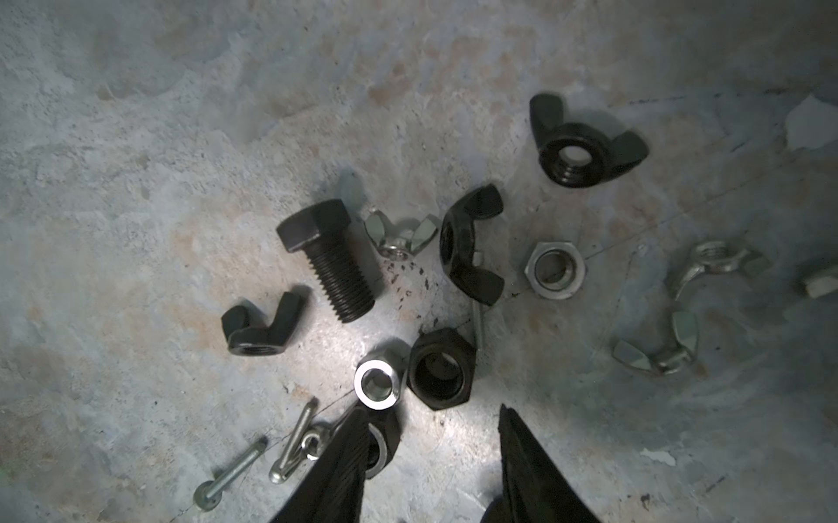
> If this photo were flipped left to right, would the silver nut at (554,271) appear to the right or left of the black bolt at (310,231)?
left
> In a Cartesian frame with y pointing up over the image, would subtracting the y of the silver screw at (207,493) from the y of the silver nut at (554,271) give a positive or negative number?
positive
> If someone said the black nut at (443,356) is to the right of the silver screw at (207,493) in this photo, would they be right?
yes
> A tray lid slides in from the camera's right side. Which is hidden last: the black nut at (443,356) or the black bolt at (310,231)?
the black bolt
> From the camera's view, to catch the silver screw at (207,493) before it topples sideways into the silver nut at (554,271), put the support on its left or right side?
right
